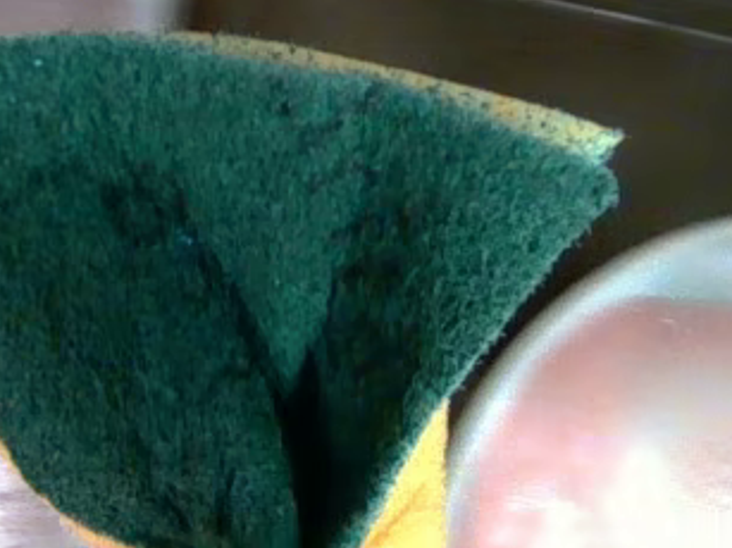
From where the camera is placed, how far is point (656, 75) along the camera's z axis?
0.720 feet

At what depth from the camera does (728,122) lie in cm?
22.2

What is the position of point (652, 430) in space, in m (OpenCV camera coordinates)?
(0.075, 0.042, 0.211)

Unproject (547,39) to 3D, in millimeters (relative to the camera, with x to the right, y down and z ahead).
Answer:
(47, -61, 214)

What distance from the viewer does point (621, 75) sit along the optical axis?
21.8cm

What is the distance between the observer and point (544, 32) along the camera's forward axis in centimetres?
21.4

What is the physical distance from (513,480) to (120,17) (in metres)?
0.15

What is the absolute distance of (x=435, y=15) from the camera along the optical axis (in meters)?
0.21

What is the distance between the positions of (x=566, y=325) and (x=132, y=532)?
0.14m

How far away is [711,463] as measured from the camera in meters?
0.21

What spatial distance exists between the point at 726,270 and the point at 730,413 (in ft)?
0.13

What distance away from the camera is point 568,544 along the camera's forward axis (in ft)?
0.68

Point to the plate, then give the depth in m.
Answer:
(718, 525), 0.214 m

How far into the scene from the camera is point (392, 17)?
20.7 centimetres

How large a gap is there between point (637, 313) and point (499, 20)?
85mm
